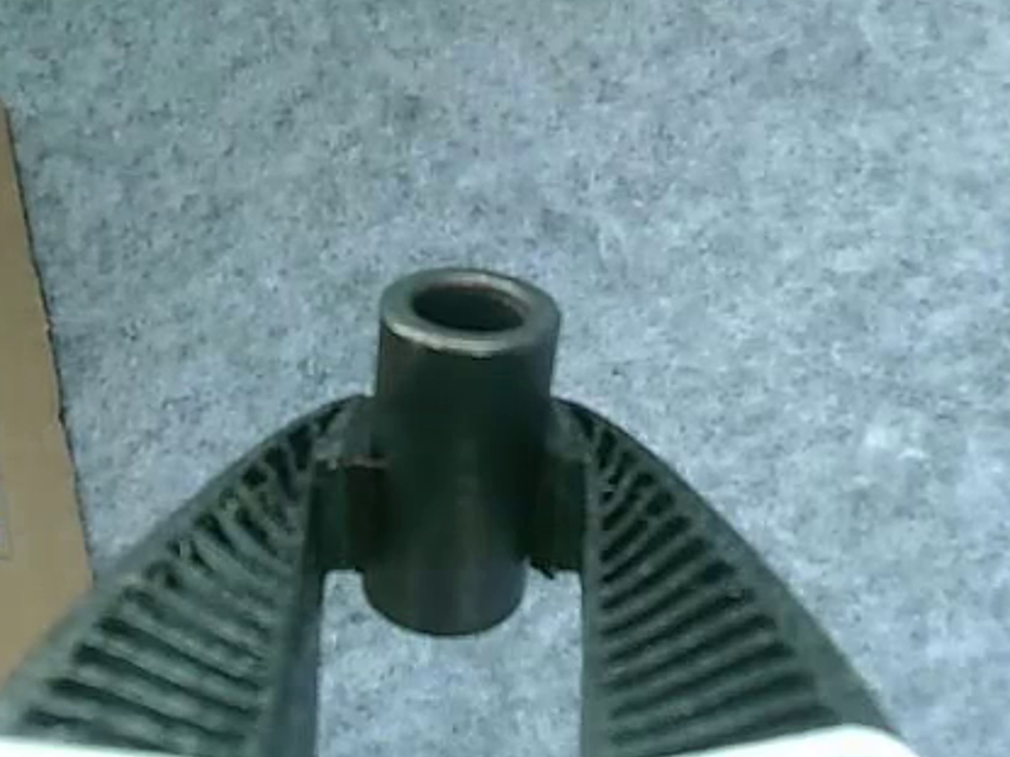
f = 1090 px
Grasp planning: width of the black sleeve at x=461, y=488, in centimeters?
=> 2.4 cm.
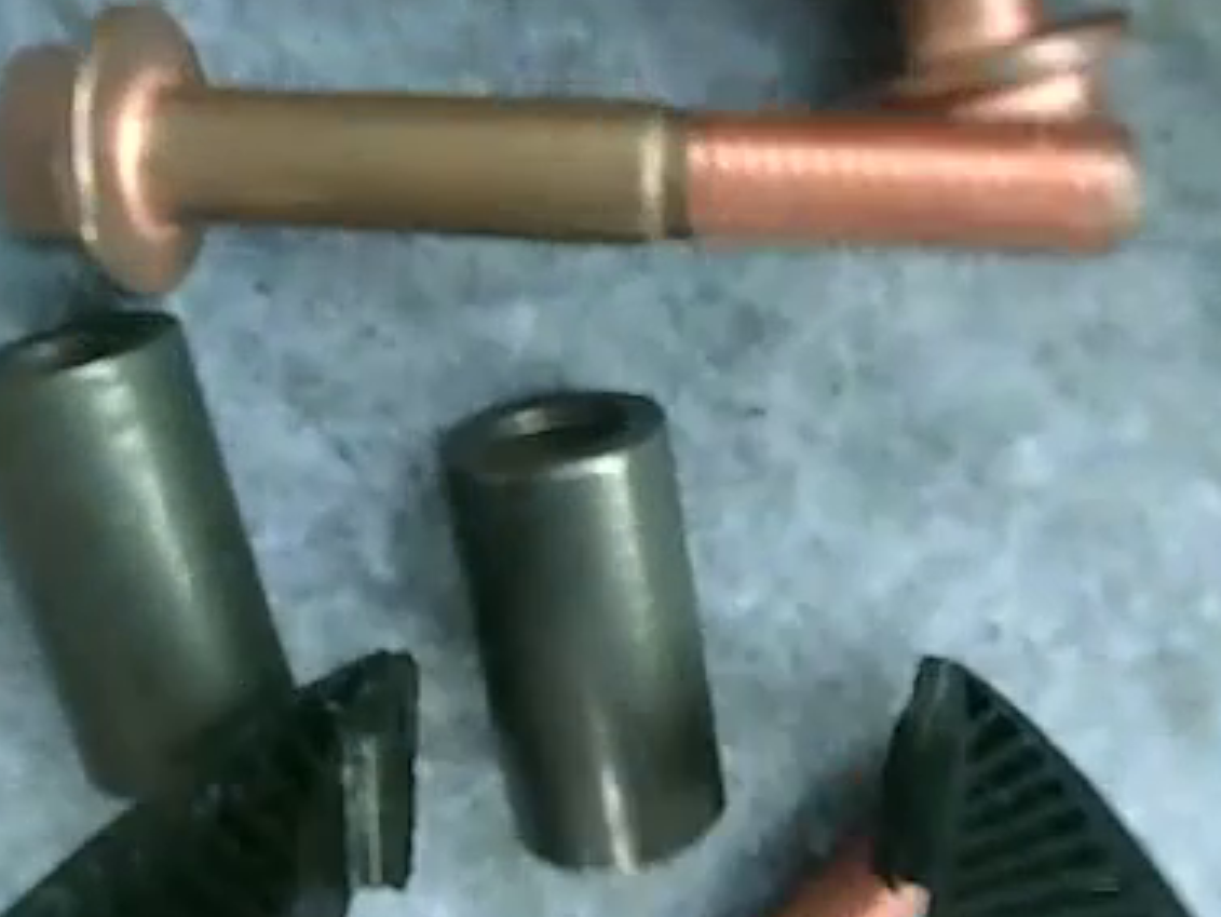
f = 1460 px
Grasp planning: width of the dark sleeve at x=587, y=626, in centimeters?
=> 1.7 cm.
